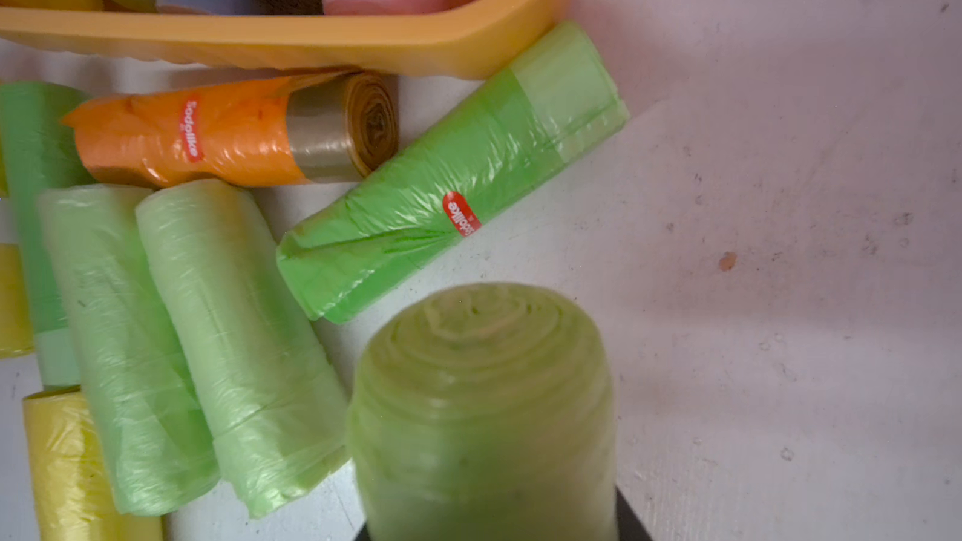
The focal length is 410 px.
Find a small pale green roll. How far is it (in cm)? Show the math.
Position in the image: (272, 399)
Edge pixels: (194, 181), (304, 494)
Size in pixels = √((304 − 194)² + (494 − 181)²) = 332 px
Actual size ≈ 13.7 cm
Depth = focal length × actual size ÷ size in pixels = 410 × 13.7 ÷ 332 = 16.9 cm
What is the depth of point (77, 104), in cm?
22.0
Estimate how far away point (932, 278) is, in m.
0.16
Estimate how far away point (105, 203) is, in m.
0.18
